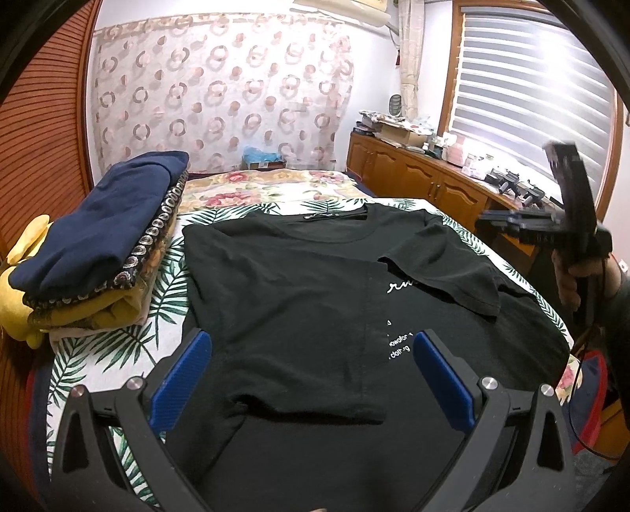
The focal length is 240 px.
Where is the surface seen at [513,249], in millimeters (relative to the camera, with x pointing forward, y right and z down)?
(1141, 1270, -82)

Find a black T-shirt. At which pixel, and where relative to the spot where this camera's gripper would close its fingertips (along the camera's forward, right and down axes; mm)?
[299, 299], offset (100, -12, 1)

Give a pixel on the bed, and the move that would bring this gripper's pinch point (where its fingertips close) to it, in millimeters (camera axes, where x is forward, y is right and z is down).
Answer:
[251,196], offset (980, -292, -348)

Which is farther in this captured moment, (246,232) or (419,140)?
(419,140)

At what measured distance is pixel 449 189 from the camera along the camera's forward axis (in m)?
1.294

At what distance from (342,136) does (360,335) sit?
2.296 metres

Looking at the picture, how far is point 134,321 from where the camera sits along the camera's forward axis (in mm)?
170

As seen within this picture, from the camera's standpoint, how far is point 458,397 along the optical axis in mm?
62

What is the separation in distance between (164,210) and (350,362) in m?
0.258

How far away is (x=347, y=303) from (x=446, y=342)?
0.111m

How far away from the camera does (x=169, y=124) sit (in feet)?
4.696

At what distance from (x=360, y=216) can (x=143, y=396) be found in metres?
0.386

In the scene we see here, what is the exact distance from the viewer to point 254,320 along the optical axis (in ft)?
0.666

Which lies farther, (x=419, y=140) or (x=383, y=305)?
(x=419, y=140)

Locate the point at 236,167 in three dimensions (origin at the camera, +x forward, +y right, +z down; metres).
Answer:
(1.894, -0.648, -0.811)

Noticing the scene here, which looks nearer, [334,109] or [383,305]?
[383,305]

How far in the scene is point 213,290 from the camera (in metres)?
0.218

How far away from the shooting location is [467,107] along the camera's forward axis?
1333 mm

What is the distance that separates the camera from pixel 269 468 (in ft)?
0.358
